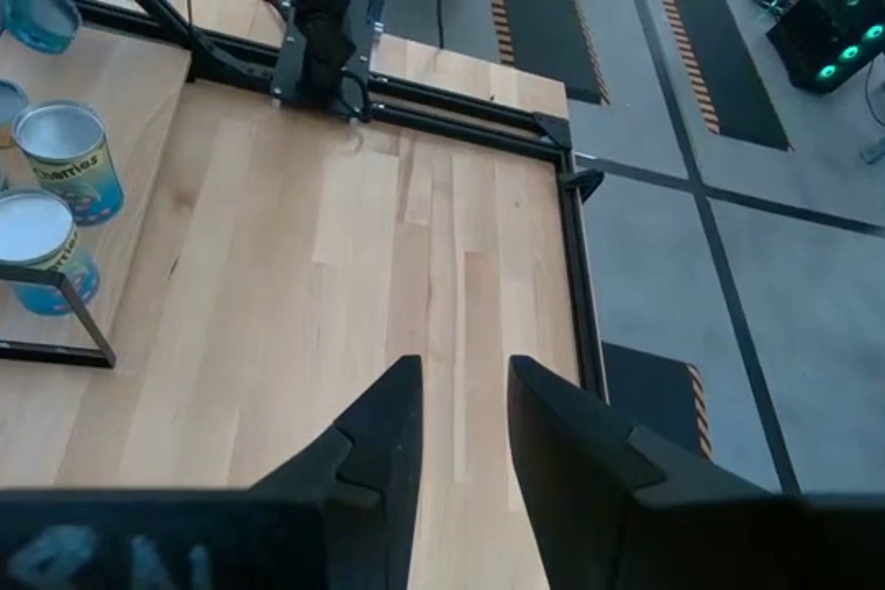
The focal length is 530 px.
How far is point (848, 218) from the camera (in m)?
2.47
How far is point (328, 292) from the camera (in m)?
0.61
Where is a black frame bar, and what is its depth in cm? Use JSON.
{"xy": [226, 54], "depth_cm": 69.1}
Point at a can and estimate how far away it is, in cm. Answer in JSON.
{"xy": [58, 128], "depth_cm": 45.7}
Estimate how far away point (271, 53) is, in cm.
73.3
